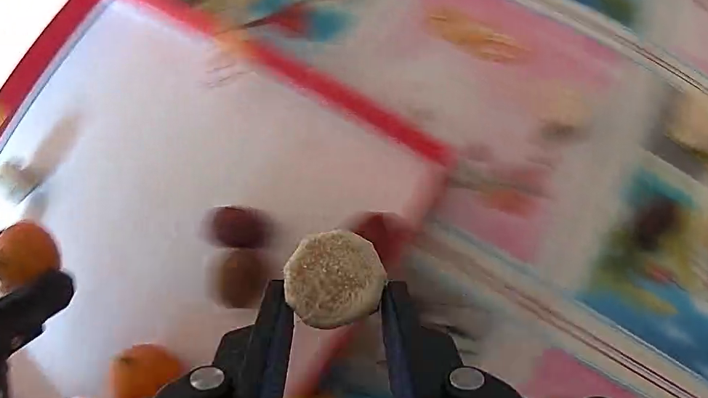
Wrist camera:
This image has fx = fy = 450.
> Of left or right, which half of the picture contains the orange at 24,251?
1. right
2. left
2. left
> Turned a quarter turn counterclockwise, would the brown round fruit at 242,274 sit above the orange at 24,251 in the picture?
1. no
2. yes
2. yes
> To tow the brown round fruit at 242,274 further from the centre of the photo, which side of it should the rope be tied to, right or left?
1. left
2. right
1. left
